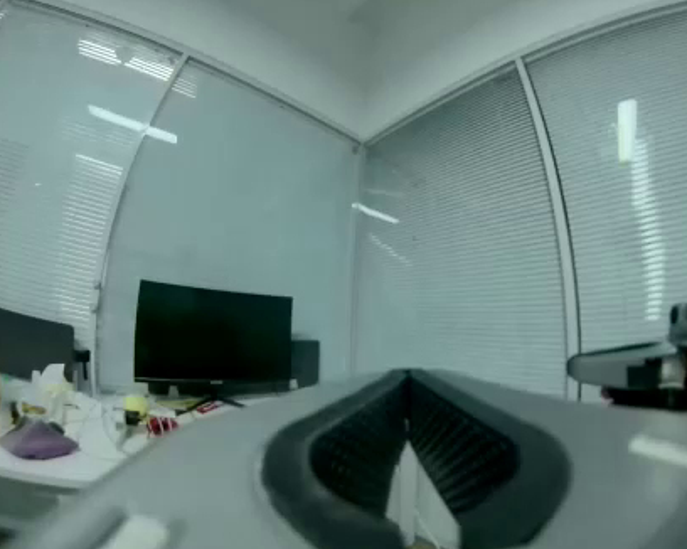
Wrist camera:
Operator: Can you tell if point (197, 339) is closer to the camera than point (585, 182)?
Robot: No.
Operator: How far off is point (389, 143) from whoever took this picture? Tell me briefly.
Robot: About 1.40 metres from the camera.
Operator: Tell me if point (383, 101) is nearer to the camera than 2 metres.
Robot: Yes.
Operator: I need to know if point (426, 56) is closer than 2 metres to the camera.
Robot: Yes.
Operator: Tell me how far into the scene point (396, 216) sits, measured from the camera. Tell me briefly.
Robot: Maybe 1.30 metres.
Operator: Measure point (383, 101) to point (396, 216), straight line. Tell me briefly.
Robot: My estimate is 0.87 metres.
